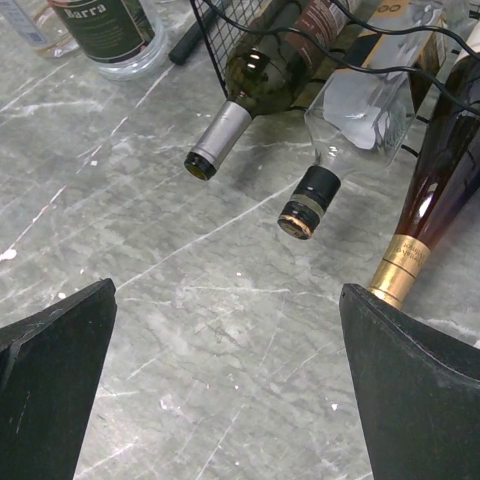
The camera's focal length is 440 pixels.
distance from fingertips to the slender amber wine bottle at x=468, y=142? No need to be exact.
The fingertips are 0.27 m from the slender amber wine bottle at x=468, y=142.

